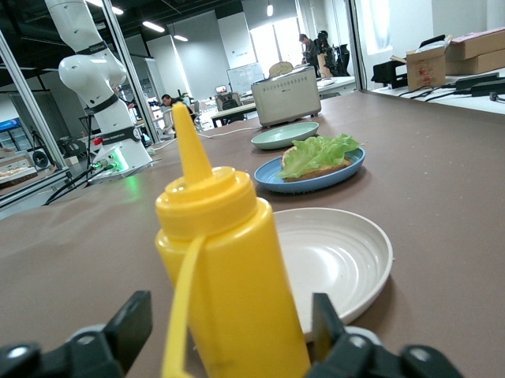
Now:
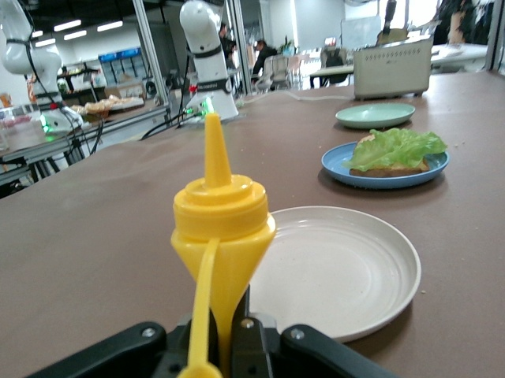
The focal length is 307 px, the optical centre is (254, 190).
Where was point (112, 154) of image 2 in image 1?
[11, 226]
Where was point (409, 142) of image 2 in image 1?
[328, 145]
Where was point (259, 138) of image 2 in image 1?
hidden
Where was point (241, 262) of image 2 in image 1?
moved
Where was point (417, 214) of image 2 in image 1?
[357, 201]
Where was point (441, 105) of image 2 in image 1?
[336, 119]
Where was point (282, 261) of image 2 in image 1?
hidden
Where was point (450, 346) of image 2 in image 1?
[437, 294]
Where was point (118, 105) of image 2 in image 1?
[4, 178]
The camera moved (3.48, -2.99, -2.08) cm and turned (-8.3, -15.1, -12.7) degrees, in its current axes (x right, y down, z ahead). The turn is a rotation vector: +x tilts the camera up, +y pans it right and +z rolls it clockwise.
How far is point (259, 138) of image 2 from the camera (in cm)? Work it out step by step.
In image 1: hidden, so can't triangulate
Depth by eye ≈ 82.7 cm
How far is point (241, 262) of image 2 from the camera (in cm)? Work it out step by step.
In image 1: it moved, so can't triangulate
Depth by eye ≈ 12.1 cm
